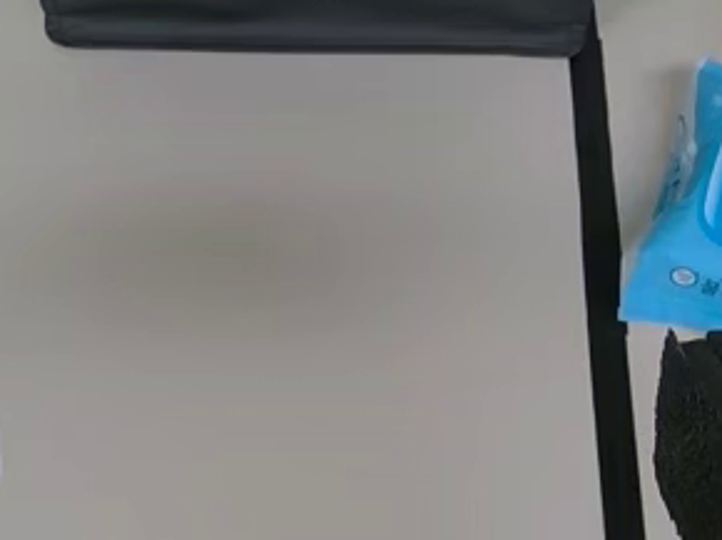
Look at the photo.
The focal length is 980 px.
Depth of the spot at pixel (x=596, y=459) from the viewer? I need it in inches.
I'd say 17.2 inches.

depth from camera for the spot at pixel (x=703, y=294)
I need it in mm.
439 millimetres, roughly.

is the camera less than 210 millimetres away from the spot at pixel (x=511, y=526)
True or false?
false

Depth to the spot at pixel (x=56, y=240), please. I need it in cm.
Somewhere near 49.2 centimetres.

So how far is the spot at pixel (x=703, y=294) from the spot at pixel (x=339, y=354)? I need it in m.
I get 0.169 metres.

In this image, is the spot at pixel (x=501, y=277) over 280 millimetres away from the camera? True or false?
true

